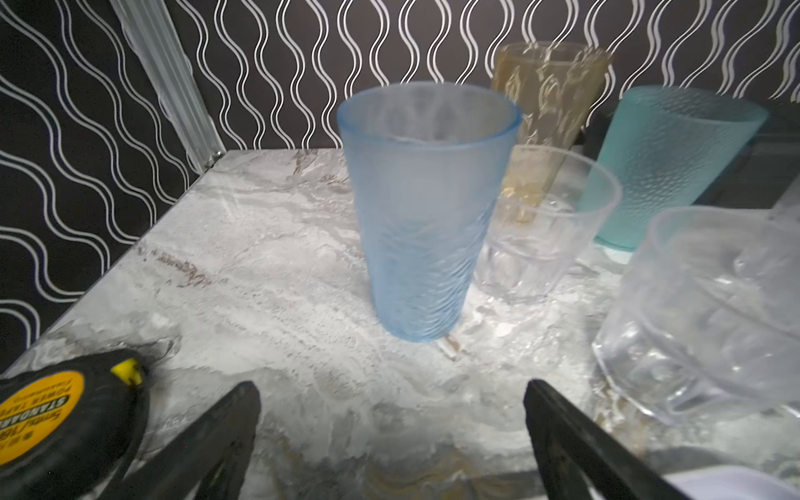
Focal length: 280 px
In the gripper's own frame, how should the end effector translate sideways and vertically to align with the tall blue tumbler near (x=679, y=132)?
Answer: right by 19.0 cm / up by 6.1 cm
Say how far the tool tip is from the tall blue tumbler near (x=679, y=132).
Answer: 23.9 cm
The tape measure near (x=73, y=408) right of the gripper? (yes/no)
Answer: no
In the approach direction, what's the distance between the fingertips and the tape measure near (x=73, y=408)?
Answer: 2.3 cm
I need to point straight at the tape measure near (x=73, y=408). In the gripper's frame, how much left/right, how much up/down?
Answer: left by 15.4 cm / down by 4.3 cm
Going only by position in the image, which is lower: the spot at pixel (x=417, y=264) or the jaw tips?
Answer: the jaw tips
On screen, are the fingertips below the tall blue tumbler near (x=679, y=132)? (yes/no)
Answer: yes
